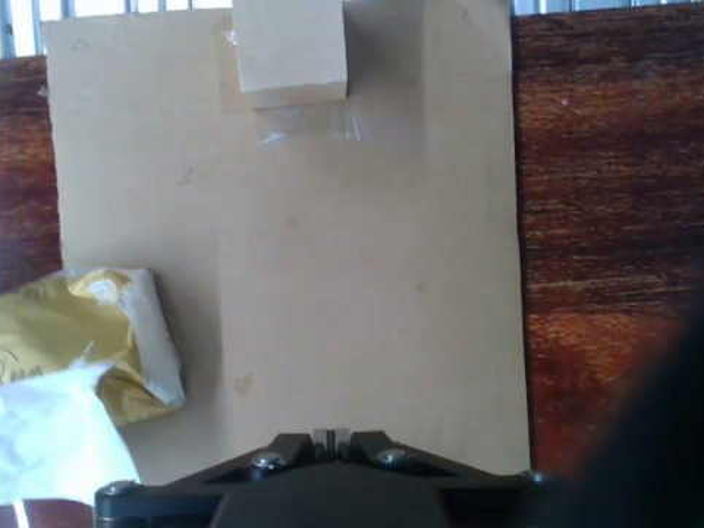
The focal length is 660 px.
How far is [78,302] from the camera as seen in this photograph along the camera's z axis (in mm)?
391

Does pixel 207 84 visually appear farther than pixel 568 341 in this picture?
No

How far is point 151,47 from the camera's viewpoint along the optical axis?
0.411 m

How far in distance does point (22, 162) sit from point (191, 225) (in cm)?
11.3

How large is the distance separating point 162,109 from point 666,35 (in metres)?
0.326

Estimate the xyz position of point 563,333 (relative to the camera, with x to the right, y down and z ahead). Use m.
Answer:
(0.141, 0.046, 0.443)

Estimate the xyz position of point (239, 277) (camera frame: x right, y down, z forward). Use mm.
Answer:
(-72, 9, 426)

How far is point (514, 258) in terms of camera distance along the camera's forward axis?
1.425 feet

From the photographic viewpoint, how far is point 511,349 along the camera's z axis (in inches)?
17.30

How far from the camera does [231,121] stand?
1.367 feet

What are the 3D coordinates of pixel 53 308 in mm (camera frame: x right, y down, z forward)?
(-174, 26, 385)

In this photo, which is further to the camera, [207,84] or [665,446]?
[665,446]

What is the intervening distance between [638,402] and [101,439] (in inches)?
13.54

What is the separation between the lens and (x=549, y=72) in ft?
1.405

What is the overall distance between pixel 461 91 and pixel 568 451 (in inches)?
9.80

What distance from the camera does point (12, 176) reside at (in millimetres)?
418

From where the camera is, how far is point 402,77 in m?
0.419

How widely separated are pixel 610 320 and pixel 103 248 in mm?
335

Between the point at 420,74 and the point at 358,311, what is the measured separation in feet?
0.514

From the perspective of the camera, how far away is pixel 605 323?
0.444 metres
